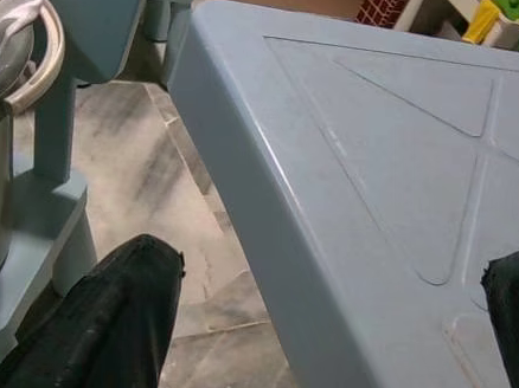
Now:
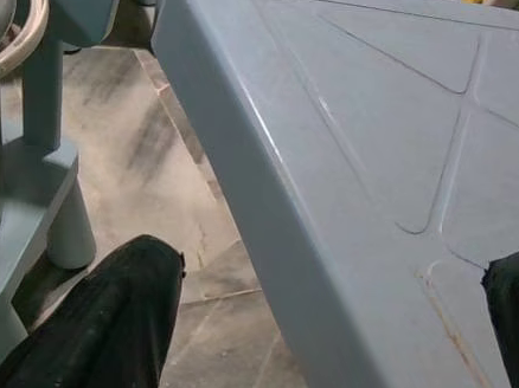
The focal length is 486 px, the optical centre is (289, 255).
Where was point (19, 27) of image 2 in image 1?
[35, 67]
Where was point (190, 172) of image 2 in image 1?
[196, 203]
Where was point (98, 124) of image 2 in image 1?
[107, 156]
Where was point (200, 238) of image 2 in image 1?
[206, 269]
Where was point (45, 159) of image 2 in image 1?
[54, 191]
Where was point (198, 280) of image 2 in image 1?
[202, 312]
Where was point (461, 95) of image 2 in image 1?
[477, 138]
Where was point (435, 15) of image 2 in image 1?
[448, 59]
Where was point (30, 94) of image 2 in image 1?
[42, 128]
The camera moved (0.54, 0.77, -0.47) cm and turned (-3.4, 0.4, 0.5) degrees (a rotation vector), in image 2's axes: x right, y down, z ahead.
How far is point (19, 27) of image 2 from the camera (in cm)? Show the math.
Match in image 1: (35, 67)
Lens distortion: small
Without the rotation = (35, 67) rotated by (3.4, -0.4, -0.5) degrees = (22, 35)
Parallax in y = 35 - 27 = 8 px, too small to triangulate
Depth ~ 39.4 cm
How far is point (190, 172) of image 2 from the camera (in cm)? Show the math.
Match in image 1: (196, 203)
Lens distortion: small
Without the rotation = (196, 203) rotated by (3.4, -0.4, -0.5) degrees = (191, 174)
Parallax in y = 174 - 172 = 2 px, too small to triangulate
Depth ~ 111.5 cm
